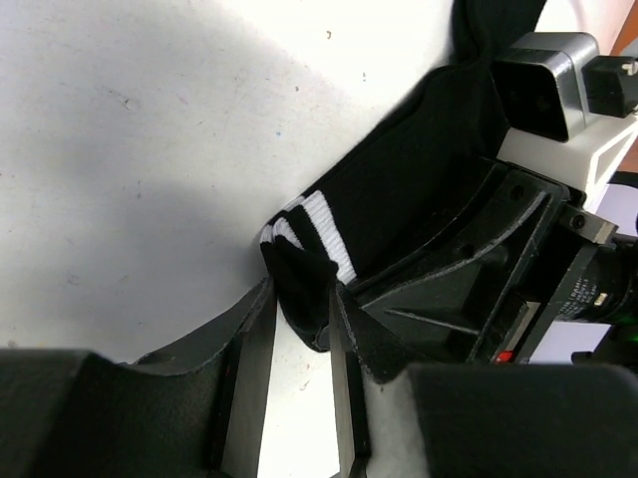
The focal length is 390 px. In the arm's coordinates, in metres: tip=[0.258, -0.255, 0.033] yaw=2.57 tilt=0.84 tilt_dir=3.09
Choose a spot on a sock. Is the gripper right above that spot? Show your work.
Sock: pixel (329, 236)
Spot straight below the gripper: (278, 272)
Gap right in the image ≈ 0.032 m
Gap up in the image ≈ 0.004 m
Image right, in the arm's axes = (cos(yaw), sin(yaw)) = (cos(2.57), sin(2.57)) = (-0.841, 0.541)
Image up, in the arm's axes = (-sin(yaw), cos(yaw)) = (-0.541, -0.841)
Move = gap right · image right + gap up · image up = 0.032 · (-0.841, 0.541) + 0.004 · (-0.541, -0.841) = (-0.029, 0.014) m
Target = tip + move = (0.258, -0.255) + (-0.029, 0.014) = (0.229, -0.241) m
Distance to move = √((-0.029)² + 0.014²) = 0.032 m
Lined up (within 0.02 m)? 0.032 ≥ 0.02, so no
